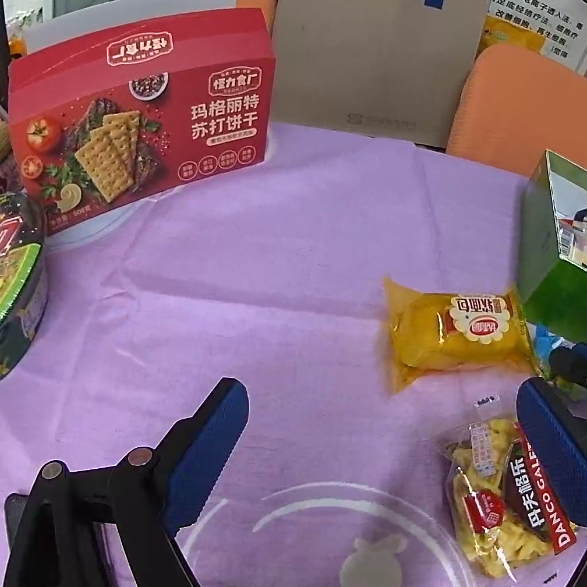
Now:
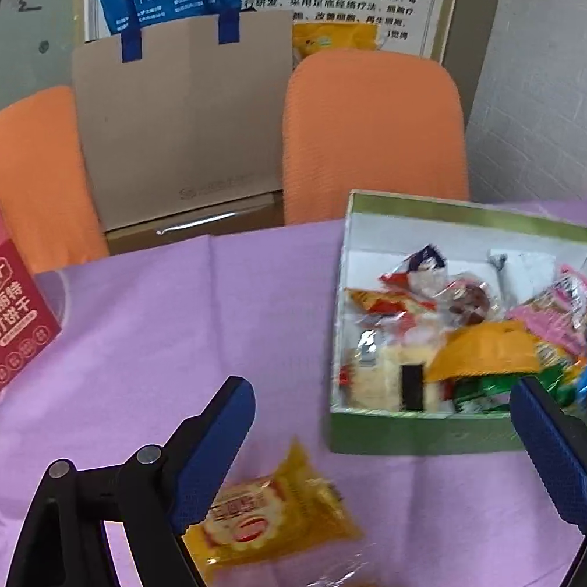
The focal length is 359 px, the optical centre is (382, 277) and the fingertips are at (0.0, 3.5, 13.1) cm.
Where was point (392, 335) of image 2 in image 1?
[577, 242]
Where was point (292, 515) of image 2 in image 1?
[513, 328]
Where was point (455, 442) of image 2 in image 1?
out of view
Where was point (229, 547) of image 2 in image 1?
[463, 335]
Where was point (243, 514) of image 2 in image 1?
[481, 312]
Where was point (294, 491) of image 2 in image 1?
[517, 311]
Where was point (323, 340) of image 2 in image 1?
[509, 242]
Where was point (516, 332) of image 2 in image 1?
out of view
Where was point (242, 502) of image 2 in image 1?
[483, 302]
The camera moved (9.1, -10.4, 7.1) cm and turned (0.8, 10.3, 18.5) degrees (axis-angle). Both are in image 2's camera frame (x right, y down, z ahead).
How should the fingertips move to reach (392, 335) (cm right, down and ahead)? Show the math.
In image 1: (577, 242)
Lens distortion: too large to triangulate
Depth ≈ 21.8 cm
Right of the camera = (x − centre x) × depth / focal length = (392 − 382) × 21.8 / 359 = 0.6 cm
Down from the camera = (y − centre y) × depth / focal length = (335 − 277) × 21.8 / 359 = 3.5 cm
From the fingertips = (right, down, depth) − fingertips = (0.6, 3.5, 21.8) − (0.0, 3.5, 13.1) = (0.6, 0.0, 8.7) cm
Between the fingers? no
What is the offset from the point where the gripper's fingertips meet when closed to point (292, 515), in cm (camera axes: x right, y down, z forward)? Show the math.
In image 1: (513, 328)
Lens distortion: too large to triangulate
Depth ≈ 14.4 cm
Right of the camera ≈ -4.4 cm
Down from the camera ≈ 11.6 cm
From the fingertips = (right, down, depth) − fingertips = (-4.4, 11.6, 14.4) − (0.0, 3.5, 13.1) = (-4.4, 8.1, 1.3) cm
Between the fingers? no
